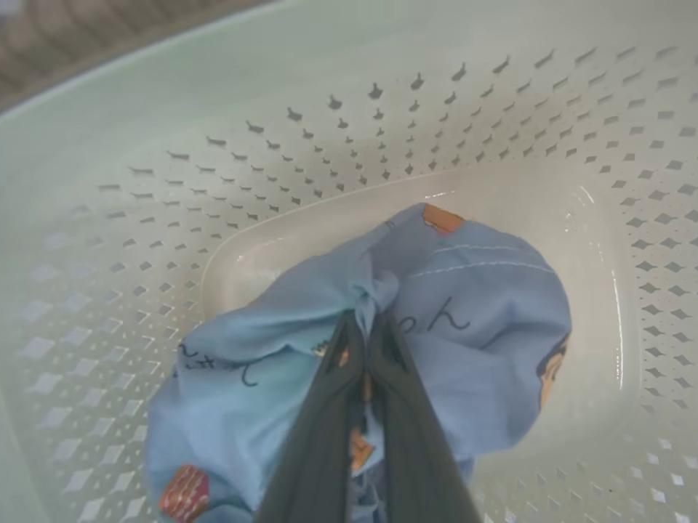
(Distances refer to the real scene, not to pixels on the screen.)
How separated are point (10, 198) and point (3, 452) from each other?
0.269 ft

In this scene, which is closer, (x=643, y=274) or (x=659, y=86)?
(x=659, y=86)

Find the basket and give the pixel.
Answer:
[678,217]

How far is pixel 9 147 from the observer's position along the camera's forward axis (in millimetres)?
68

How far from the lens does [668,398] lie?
0.15 m

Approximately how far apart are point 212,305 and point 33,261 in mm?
96

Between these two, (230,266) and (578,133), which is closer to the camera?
(578,133)

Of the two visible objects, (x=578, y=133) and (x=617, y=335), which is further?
(x=617, y=335)

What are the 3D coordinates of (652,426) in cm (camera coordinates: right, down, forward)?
(14.8, 8.2, 16.0)

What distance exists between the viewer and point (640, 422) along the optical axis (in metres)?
0.17

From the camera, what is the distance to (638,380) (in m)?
0.17

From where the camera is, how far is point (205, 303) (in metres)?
0.20

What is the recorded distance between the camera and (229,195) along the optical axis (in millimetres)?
132

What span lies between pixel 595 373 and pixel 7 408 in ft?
0.79

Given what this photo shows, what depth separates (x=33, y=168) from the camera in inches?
3.05

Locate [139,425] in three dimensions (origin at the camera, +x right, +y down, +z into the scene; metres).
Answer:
(-0.090, 0.071, 0.159)

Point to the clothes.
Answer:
[487, 319]

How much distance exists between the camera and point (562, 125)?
0.12 meters

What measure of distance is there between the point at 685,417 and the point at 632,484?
0.137 ft
